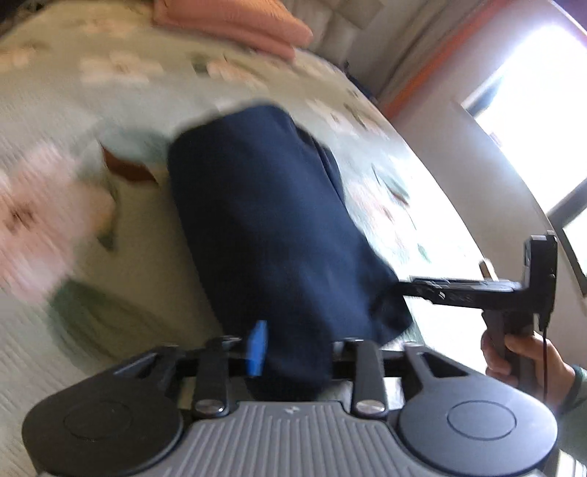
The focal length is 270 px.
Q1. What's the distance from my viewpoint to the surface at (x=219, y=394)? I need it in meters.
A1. About 0.06 meters.

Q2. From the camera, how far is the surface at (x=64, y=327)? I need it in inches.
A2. Close to 6 inches.

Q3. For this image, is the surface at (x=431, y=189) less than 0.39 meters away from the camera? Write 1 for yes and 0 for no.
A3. 0

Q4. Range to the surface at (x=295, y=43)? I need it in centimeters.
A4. Depth: 81 centimeters.

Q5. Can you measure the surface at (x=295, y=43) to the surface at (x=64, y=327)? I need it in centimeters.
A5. 113 centimeters or so.

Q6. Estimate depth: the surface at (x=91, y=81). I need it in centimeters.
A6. Roughly 27 centimeters from the viewpoint.

